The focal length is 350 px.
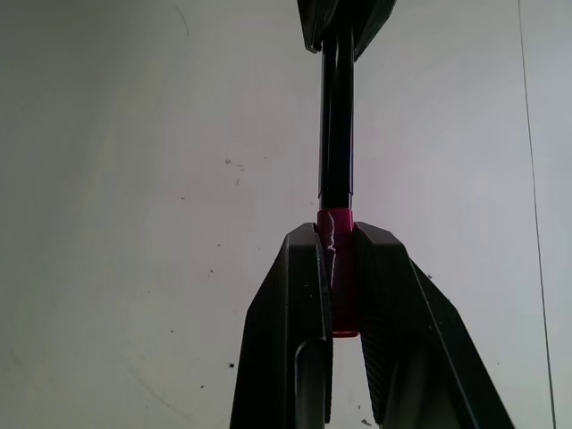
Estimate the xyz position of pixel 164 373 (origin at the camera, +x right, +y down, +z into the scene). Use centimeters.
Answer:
(-4.3, 5.9, 12.9)

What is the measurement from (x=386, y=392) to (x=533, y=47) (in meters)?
0.383

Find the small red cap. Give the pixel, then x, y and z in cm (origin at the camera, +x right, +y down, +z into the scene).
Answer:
(339, 269), at (1.4, 1.4, 8.8)

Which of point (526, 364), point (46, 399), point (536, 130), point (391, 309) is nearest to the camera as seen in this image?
point (391, 309)

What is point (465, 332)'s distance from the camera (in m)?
0.063

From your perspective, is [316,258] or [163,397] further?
[163,397]

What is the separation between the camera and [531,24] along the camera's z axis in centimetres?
33.2

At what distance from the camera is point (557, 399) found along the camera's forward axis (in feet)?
0.729

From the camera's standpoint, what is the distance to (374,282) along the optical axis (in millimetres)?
72

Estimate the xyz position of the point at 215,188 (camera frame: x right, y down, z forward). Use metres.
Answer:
(-0.029, -0.012, 0.156)

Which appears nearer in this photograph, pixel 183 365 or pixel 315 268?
pixel 315 268

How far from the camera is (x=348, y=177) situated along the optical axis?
9.8 cm

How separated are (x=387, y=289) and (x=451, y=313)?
0.040ft

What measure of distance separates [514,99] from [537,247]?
12.3 cm

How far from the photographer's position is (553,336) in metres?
0.236

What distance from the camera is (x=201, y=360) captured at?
13.5cm

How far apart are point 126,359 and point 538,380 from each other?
0.792 feet

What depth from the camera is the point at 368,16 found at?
0.099 meters
